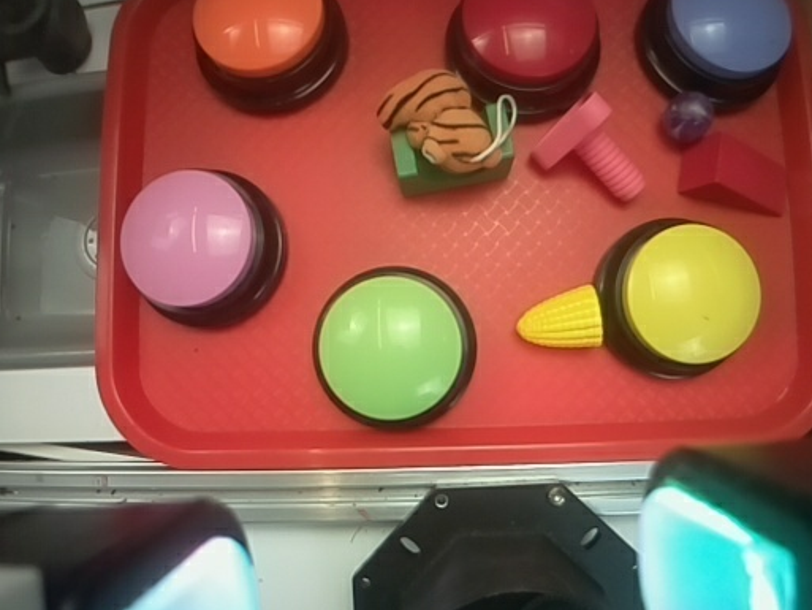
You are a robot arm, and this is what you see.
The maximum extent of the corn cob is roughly 4.0cm.
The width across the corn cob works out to 2.8cm.
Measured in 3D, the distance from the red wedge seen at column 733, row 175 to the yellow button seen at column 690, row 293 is 8.1cm.
